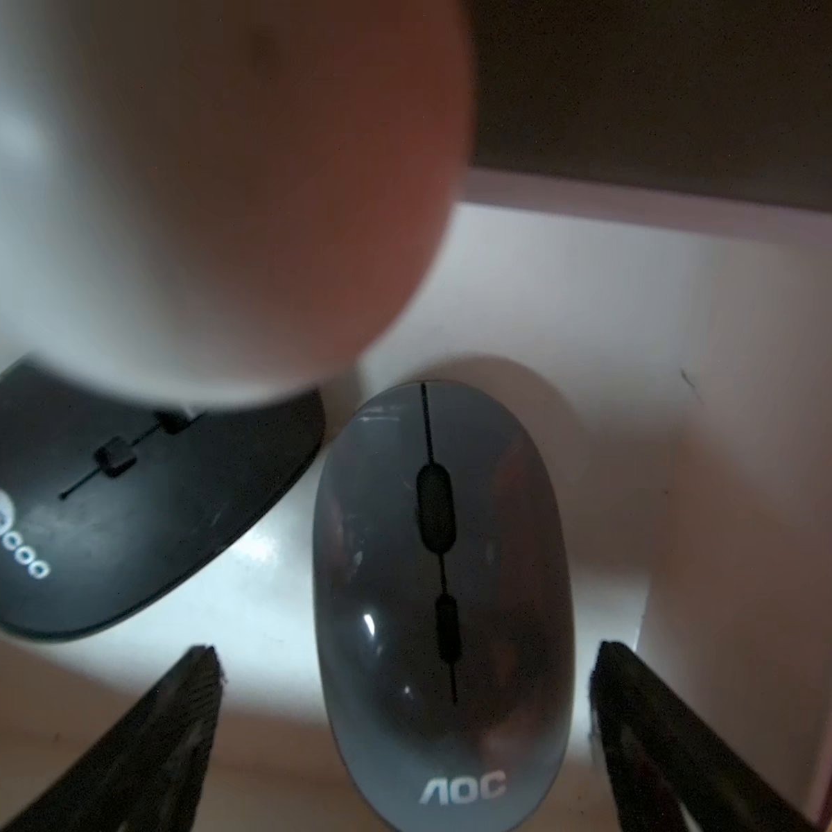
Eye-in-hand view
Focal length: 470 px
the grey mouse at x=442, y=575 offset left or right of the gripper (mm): right 6
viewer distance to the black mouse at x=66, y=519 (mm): 98
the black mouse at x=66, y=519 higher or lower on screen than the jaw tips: higher
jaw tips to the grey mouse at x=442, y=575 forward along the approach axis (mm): 11
